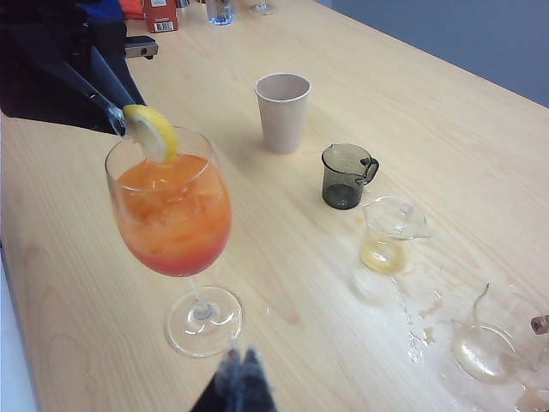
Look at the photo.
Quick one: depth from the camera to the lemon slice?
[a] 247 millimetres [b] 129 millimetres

a

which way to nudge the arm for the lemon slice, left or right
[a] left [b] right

a

